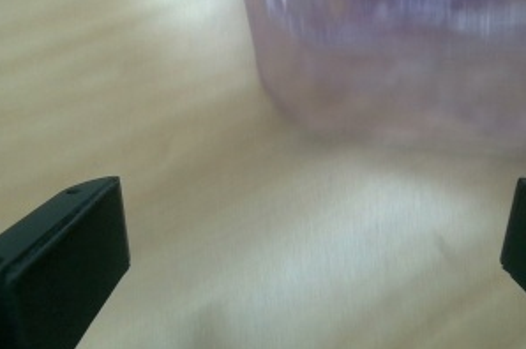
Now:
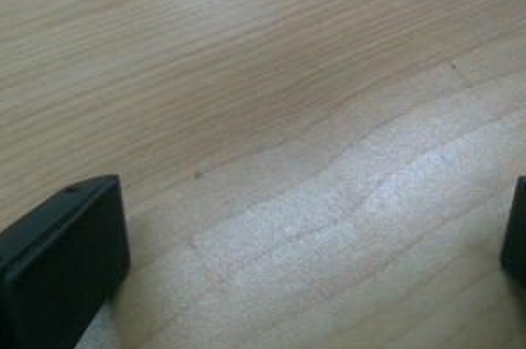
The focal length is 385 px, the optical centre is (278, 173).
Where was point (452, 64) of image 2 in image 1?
[442, 241]
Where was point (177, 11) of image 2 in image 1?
[206, 201]
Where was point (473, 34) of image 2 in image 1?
[458, 208]
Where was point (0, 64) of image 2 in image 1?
hidden
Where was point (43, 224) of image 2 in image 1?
on the gripper
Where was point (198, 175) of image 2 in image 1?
out of view
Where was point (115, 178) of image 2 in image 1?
on the gripper
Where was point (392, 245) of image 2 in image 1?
out of view
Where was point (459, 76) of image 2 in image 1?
[448, 253]
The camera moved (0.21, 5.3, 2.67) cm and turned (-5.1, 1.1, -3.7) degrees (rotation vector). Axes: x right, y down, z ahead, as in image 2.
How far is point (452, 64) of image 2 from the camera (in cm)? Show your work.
Match in image 1: (442, 241)
Lens distortion: small
Corrected for the turn = (442, 241) rotated by (5.1, -1.1, 3.7) degrees = (428, 216)
Parallax in y = 216 − 64 = 152 px
Pixels from centre = 216 − 173 = 43 px
Depth = (focal length × move down − pixels from centre × move ahead) / parallax = (385 × 5.3 − 43 × 2.67) / 152 = (2040.5 − 114.81) / 152 = 1925.69 / 152 = 12.7 cm
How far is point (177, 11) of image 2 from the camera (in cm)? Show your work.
Match in image 1: (206, 201)
Lens distortion: small
Corrected for the turn = (206, 201) rotated by (5.1, -1.1, 3.7) degrees = (198, 162)
Parallax in y = 162 − 11 = 151 px
Pixels from centre = 162 − 173 = -11 px
Depth = (focal length × move down − pixels from centre × move ahead) / parallax = (385 × 5.3 − (-11) × 2.67) / 151 = (2040.5 − (-29.37)) / 151 = 2069.87 / 151 = 13.7 cm
